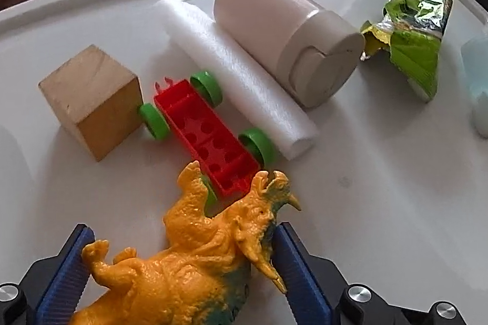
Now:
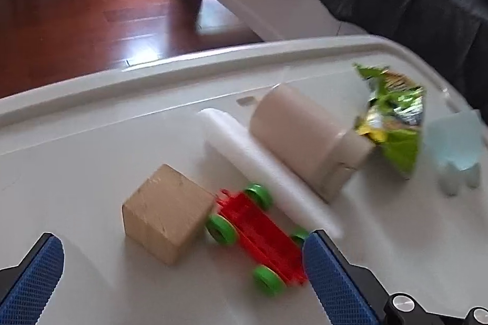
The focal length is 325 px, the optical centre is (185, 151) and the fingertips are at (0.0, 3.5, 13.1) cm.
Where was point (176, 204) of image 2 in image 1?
[90, 82]
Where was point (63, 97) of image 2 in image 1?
[42, 7]
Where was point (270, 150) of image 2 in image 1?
[233, 39]
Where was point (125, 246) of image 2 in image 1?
[57, 138]
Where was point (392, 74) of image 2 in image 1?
out of view
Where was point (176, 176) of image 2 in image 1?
[100, 55]
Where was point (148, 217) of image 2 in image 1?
[57, 94]
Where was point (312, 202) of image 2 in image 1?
[274, 96]
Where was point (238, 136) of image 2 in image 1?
[197, 25]
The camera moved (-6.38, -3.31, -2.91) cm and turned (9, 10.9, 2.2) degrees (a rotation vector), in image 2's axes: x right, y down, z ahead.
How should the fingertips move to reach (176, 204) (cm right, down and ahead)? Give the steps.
Same point in image 1: (90, 82)
Lens distortion: small
With the camera's turn undone = (90, 82) rotated by (-9, -10.9, -2.2) degrees = (19, 136)
Shift in x = 19 - 176 = -157 px
Pixels from centre = 19 - 185 = -166 px
Depth = (focal length * move right - pixels from centre * move ahead) / shift = (325 * (-6.38) - (-166) * (-2.91)) / (-157) = (-2073.5 - 483.06) / (-157) = -2556.56 / (-157) = 16.3 cm
Right of the camera = (x - centre x) * depth / focal length = (176 - 185) * 16.3 / 325 = -0.5 cm
Down from the camera = (y - centre y) * depth / focal length = (204 - 151) * 16.3 / 325 = 2.7 cm
From the fingertips = (right, down, depth) - fingertips = (-0.5, 2.7, 16.3) - (0.0, 3.5, 13.1) = (-0.5, -0.8, 3.2) cm
Is that point where the fingertips would close? no
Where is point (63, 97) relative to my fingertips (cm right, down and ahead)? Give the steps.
Same point in image 1: (42, 7)
Lens distortion: too large to triangulate
Depth by eye ≈ 24.3 cm
Right of the camera ≈ -9.6 cm
Down from the camera ≈ -4.3 cm
From the fingertips = (right, down, depth) - fingertips = (-9.6, -4.3, 24.3) - (0.0, 3.5, 13.1) = (-9.6, -7.8, 11.2) cm
Is that point where the fingertips would close? no
